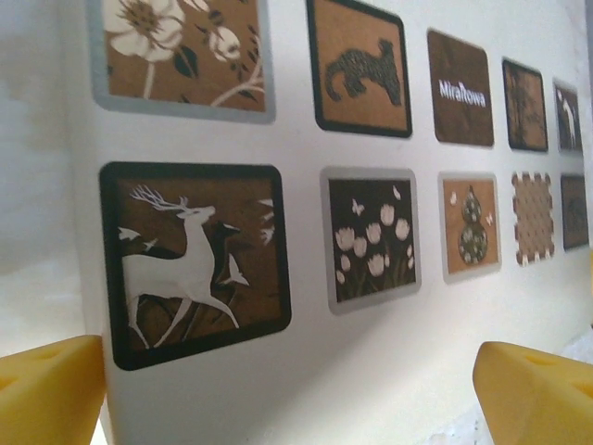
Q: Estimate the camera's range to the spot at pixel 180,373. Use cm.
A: 9 cm.
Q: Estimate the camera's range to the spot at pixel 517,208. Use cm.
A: 17 cm.
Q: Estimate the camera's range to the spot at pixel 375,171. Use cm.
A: 12 cm.
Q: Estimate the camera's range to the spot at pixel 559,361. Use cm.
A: 8 cm.
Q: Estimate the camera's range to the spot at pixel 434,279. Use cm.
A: 14 cm.
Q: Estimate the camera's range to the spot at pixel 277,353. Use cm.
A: 10 cm.
